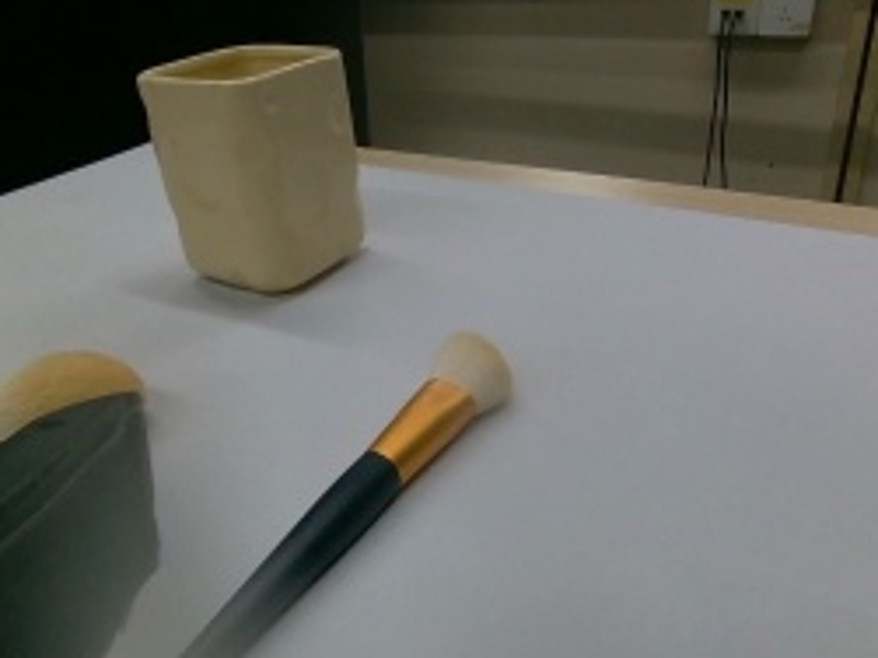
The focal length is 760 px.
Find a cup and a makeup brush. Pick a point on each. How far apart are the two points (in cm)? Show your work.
Cup: pixel (246, 103), depth ≈ 33.8 cm
Makeup brush: pixel (470, 383), depth ≈ 28.2 cm
Difference in the image plane ≈ 15.8 cm
Depth difference = 33.8 - 28.2 = 5.6 cm
Straight-line distance = √(difference in the image plane² + depth difference²) = √(15.8² + 5.6²) = 16.8 cm
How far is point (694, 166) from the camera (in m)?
1.500
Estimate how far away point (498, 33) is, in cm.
156.6
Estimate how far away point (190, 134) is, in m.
0.355
